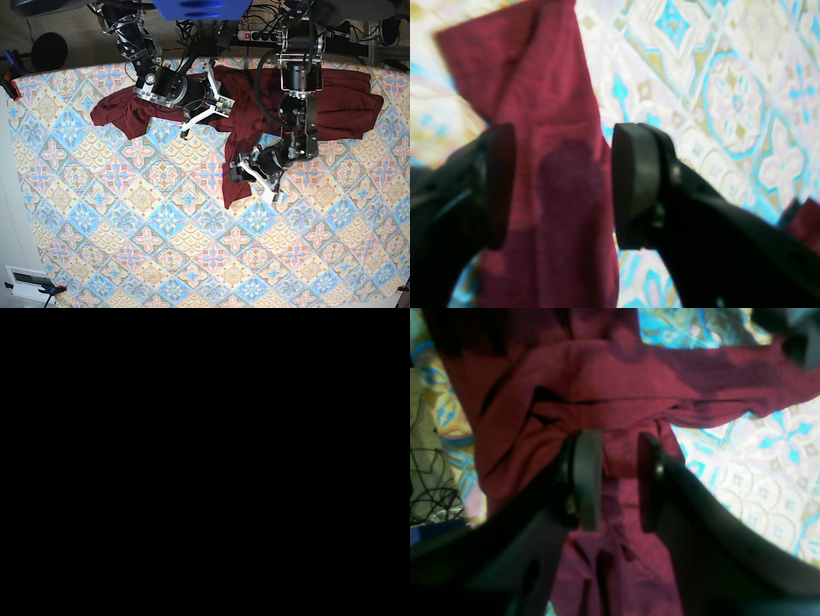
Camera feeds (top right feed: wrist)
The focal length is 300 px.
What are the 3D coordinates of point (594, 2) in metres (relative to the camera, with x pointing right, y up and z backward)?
(-0.013, 0.091, -0.180)

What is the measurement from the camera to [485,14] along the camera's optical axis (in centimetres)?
13.7

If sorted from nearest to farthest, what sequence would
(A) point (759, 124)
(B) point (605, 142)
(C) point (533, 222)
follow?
(C) point (533, 222)
(B) point (605, 142)
(A) point (759, 124)

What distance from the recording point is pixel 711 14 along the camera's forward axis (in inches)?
9.97

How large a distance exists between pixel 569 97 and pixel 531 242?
0.254 ft

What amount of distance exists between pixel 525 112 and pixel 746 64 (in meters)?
0.216

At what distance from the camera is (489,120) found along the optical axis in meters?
0.133

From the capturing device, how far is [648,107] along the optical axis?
0.200 m

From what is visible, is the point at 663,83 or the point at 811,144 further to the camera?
the point at 811,144

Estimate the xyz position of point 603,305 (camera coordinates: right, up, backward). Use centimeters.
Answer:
(-0.6, -8.0, -15.4)

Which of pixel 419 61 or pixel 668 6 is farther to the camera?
pixel 668 6

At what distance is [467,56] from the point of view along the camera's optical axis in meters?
0.130

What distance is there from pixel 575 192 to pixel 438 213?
3.41 inches

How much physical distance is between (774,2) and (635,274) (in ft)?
0.990

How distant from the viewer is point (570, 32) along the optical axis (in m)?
0.162

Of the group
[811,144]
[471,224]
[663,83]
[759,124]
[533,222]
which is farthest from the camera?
[811,144]

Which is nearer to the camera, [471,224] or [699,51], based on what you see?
[471,224]

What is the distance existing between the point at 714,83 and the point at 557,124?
0.486ft

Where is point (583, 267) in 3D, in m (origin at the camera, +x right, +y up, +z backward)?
(-0.017, -0.059, -0.150)

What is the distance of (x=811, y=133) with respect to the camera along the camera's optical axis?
13.68 inches

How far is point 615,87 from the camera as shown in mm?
184

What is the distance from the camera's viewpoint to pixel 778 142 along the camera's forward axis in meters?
0.302

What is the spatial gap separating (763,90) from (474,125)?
0.262m
